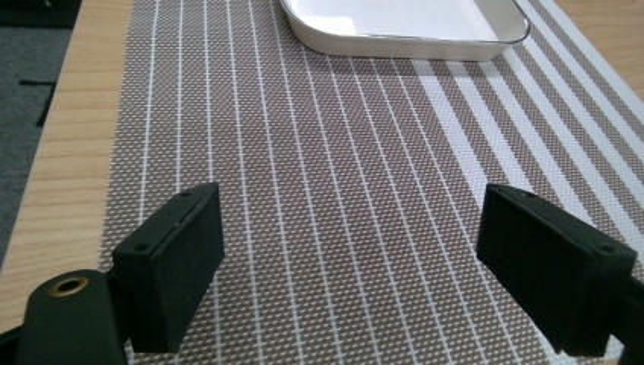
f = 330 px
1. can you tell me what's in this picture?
a black two-fingered gripper is held open over a striped brown and white woven mat, with part of a white tray at the far edge.
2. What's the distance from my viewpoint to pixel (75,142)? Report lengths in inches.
5.2 in
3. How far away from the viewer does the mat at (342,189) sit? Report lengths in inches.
5.6 in
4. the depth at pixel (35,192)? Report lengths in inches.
4.7 in
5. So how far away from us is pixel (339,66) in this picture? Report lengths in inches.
7.1 in
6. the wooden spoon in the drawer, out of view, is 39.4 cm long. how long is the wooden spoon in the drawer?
39.4 cm
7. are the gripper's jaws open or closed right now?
they're open
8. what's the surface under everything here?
it's a light wood tabletop with a striped placemat on it.
